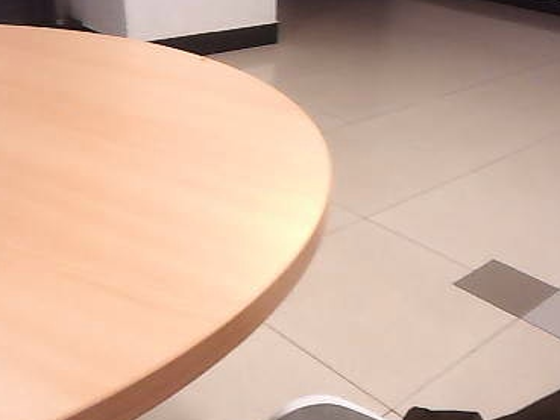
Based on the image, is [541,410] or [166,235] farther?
[541,410]

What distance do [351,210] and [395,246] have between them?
0.256 m

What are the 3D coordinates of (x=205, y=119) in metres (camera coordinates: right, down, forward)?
(-0.069, -0.084, 0.650)

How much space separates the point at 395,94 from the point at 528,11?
2.450 meters

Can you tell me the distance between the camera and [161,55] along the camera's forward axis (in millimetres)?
833

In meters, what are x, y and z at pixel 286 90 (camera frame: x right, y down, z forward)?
(0.030, -0.566, 3.319)

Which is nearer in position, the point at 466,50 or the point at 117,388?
the point at 117,388

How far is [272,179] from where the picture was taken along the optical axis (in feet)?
1.768

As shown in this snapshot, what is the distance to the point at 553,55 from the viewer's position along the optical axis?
162.15 inches

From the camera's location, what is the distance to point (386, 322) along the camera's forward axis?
1.692 m

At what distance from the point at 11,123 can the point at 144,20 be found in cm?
306.3

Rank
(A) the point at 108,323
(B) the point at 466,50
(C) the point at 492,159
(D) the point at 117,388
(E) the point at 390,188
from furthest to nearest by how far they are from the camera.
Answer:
1. (B) the point at 466,50
2. (C) the point at 492,159
3. (E) the point at 390,188
4. (A) the point at 108,323
5. (D) the point at 117,388

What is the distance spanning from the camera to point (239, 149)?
0.590 metres

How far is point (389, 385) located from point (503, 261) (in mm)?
692

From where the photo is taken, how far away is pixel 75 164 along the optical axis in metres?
0.545

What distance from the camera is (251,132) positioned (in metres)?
0.624

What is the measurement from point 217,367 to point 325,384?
0.794ft

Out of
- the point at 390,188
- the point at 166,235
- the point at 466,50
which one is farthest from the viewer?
the point at 466,50

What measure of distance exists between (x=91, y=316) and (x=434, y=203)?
6.688 feet

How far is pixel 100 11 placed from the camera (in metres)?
3.569

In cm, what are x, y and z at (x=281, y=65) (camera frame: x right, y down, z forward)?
(1.0, -75.2, 368.1)

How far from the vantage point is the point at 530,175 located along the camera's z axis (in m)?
2.560
